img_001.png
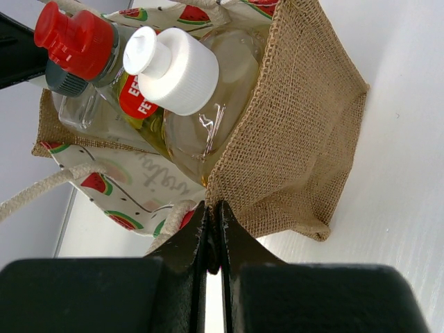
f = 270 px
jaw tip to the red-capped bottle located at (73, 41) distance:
102 millimeters
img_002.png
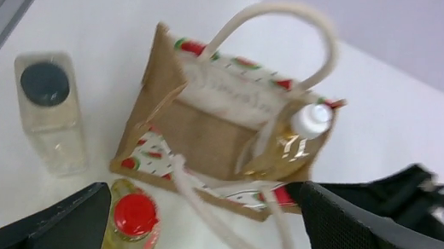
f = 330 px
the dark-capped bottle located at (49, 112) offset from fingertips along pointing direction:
113 millimeters
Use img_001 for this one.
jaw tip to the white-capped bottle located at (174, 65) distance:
79 millimeters
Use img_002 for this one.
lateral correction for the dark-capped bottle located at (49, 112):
left by 125 millimeters
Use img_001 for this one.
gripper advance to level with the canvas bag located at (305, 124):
29 millimeters
